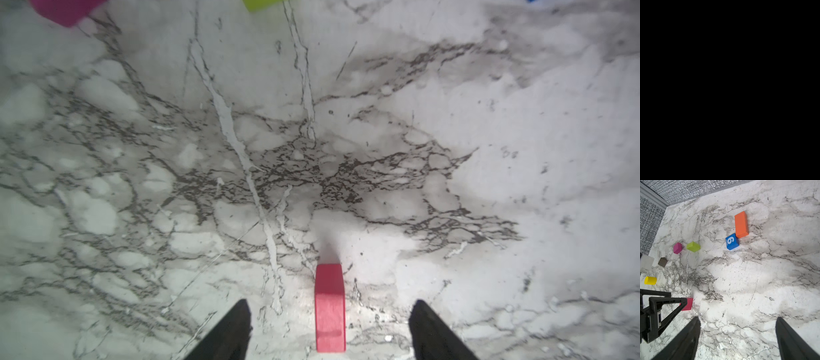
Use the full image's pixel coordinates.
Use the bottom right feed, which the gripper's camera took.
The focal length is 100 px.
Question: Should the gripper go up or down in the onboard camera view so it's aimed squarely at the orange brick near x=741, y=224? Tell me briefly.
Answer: Up, in the image.

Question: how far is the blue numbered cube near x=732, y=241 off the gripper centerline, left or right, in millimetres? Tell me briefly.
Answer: Estimate: 12 millimeters to the left.

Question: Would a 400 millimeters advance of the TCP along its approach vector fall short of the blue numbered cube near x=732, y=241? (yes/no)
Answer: No.

